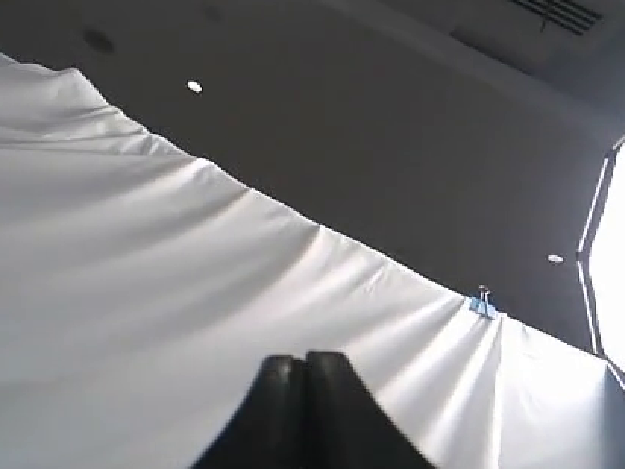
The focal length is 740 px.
Estimate depth: the point at [128, 207]. (Unit: m)
1.20
Which sits further from the lens, the point at [193, 387] or the point at [528, 406]?
point at [528, 406]
Tell me how far into the scene the point at [44, 311] sits, measured from the camera. (Unit: m)
1.10
Need the farther of the point at [12, 32] and the point at [59, 103] from the camera.
point at [12, 32]
What's the distance to the point at [419, 229] from the camera position? (Unit: m)
3.50
